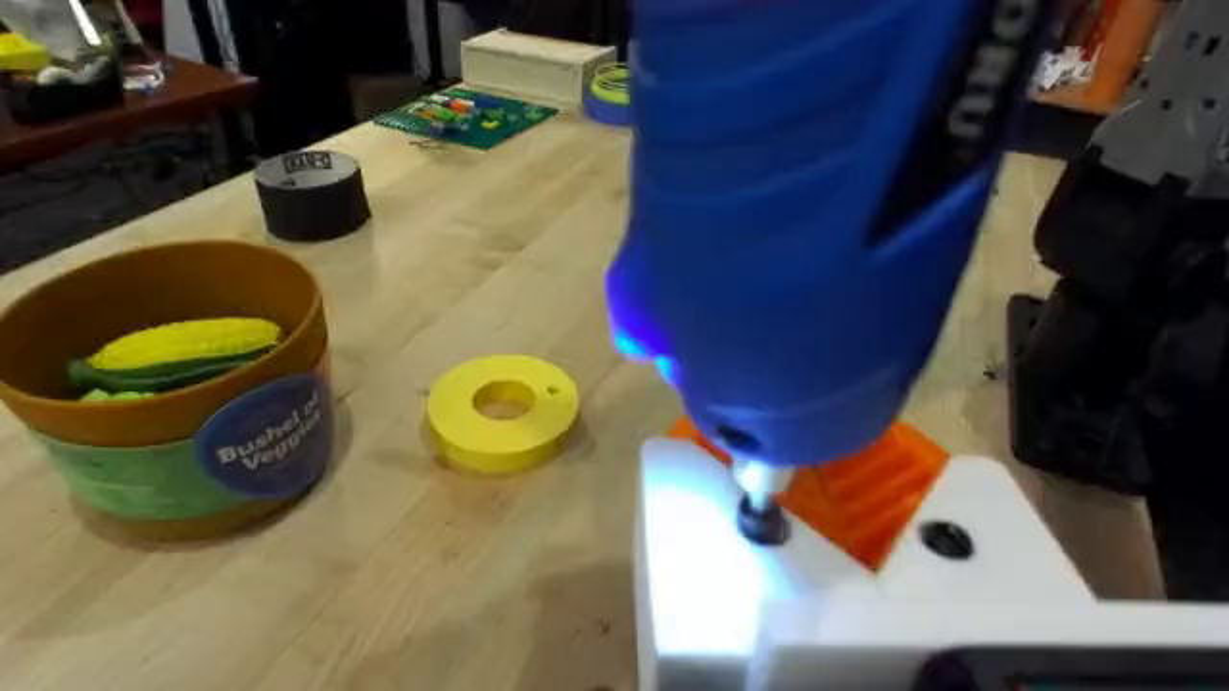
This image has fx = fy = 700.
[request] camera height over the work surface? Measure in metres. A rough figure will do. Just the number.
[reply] 0.29
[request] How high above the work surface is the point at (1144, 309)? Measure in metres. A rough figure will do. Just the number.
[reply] 0.09
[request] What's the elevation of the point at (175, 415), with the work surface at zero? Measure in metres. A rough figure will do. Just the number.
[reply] 0.09
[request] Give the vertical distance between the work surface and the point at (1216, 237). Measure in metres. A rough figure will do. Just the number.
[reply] 0.14
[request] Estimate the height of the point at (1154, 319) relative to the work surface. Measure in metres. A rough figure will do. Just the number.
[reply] 0.08
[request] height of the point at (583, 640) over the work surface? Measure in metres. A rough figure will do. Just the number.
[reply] 0.00
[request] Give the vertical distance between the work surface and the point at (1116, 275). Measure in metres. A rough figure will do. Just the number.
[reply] 0.11
